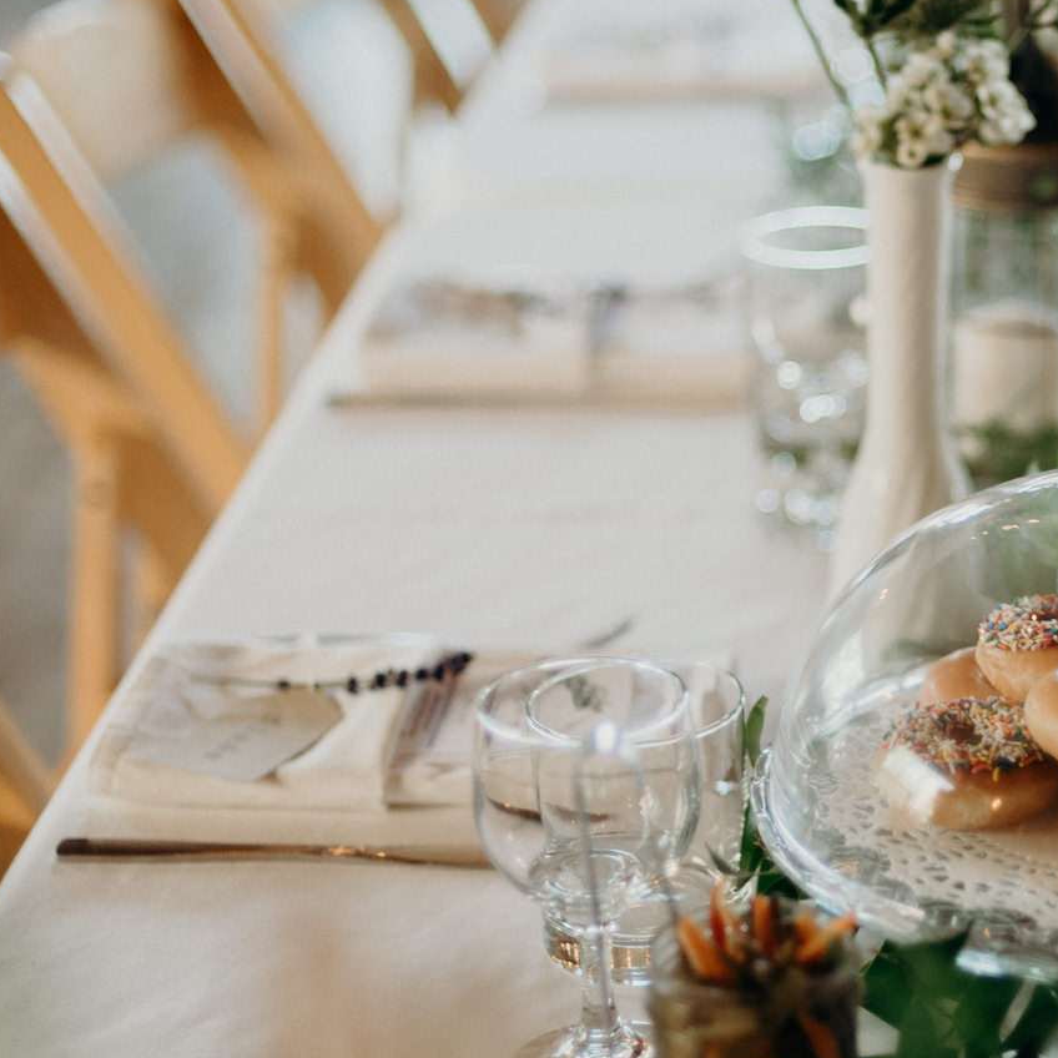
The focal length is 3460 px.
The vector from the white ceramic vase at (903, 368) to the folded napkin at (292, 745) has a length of 1.0 ft.
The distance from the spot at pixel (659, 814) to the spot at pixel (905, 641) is 0.5 ft.
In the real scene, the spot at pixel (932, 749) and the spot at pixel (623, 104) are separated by 3.7 ft, point to point.
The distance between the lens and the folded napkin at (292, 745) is 4.5 ft.
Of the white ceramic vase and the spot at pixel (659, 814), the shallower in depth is the spot at pixel (659, 814).
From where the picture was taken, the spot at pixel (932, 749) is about 4.0 ft away.
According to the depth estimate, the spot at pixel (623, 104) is 7.5 ft from the camera.
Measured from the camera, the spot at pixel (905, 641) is 4.3 ft away.
